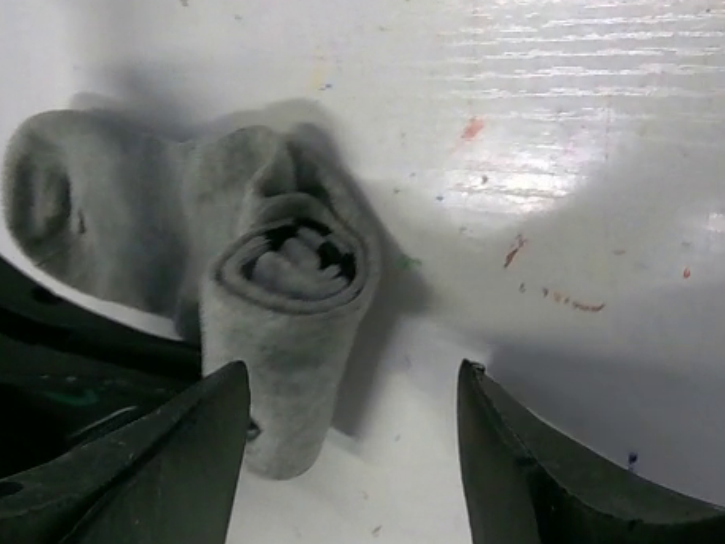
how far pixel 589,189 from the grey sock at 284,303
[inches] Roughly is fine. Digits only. 3
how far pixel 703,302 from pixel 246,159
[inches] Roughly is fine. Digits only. 5
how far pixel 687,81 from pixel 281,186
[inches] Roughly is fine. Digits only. 4
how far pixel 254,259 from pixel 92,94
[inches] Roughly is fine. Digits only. 5
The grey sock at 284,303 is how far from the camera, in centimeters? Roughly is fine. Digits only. 15
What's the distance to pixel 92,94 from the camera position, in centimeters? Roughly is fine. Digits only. 25
